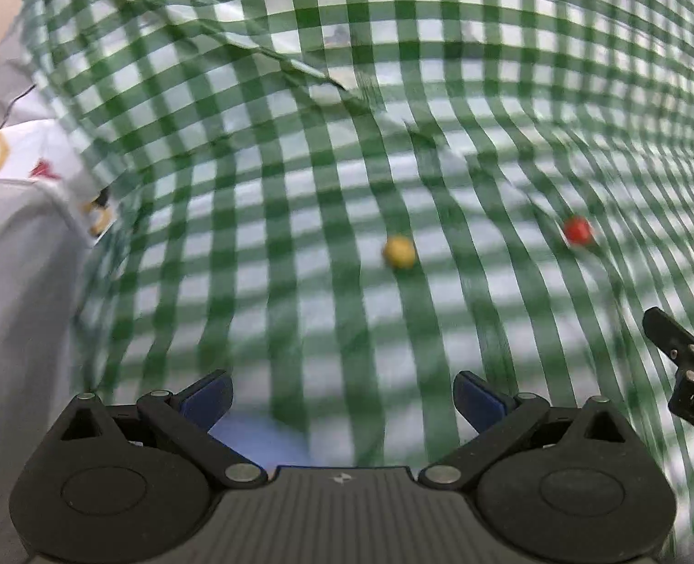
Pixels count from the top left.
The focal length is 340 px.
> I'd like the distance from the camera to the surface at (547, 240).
Approx. 32.5 centimetres.
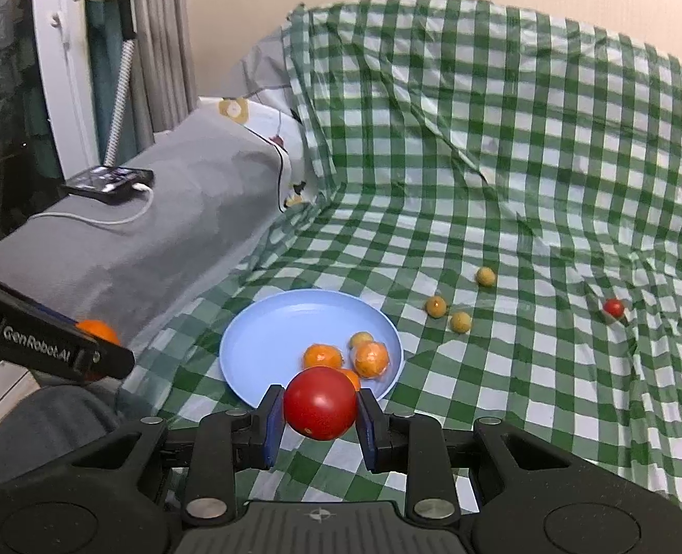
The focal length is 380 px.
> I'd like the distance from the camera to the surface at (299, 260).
Approx. 57.7 centimetres.
